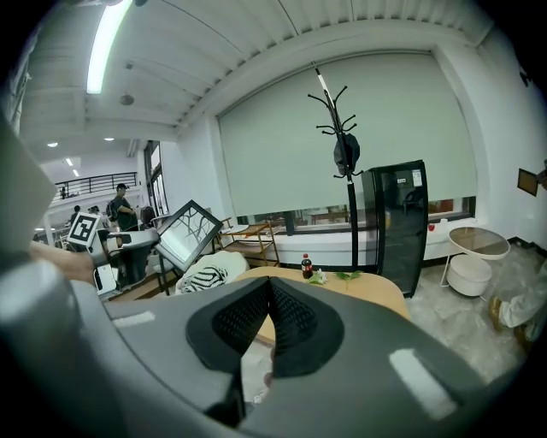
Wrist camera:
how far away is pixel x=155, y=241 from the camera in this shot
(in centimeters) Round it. Somewhere near 21 cm.
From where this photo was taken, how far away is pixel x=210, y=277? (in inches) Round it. About 44 in from the camera.
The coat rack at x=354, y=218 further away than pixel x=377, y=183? Yes.
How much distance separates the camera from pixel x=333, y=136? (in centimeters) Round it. I'd estimate 121 cm.
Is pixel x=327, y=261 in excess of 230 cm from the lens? No.
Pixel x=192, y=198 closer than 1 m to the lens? No.
